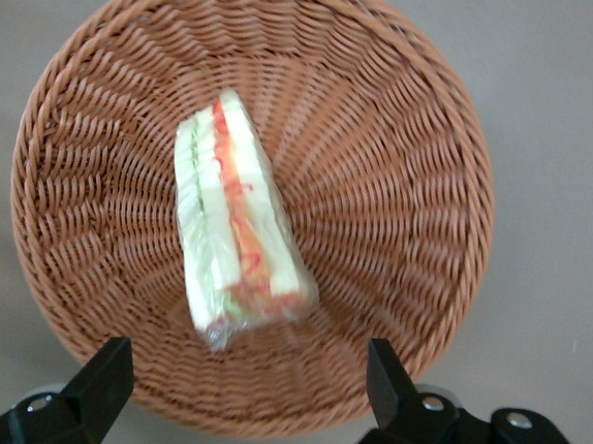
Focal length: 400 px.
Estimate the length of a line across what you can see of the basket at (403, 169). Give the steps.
Physical size ≈ 28.9 cm
Opposite edges: (10, 200), (493, 200)
Size in the image = 493 - 10 = 483 px
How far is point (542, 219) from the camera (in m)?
0.28
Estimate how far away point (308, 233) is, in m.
0.28
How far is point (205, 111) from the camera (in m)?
0.25
